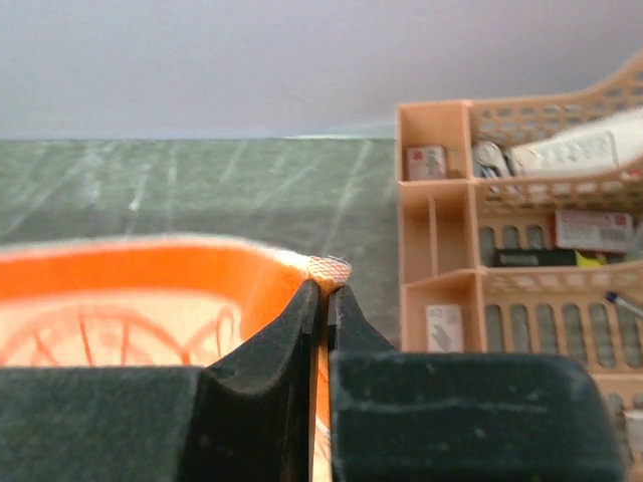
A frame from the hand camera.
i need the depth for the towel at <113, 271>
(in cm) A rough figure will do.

19 cm.

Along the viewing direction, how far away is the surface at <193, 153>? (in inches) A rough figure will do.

21 in.

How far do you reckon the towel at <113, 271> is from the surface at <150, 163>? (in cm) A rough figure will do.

39 cm.

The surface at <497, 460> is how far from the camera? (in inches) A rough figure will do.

1 in.

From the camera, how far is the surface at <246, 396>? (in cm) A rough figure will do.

4 cm.

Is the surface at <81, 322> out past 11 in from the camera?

No.

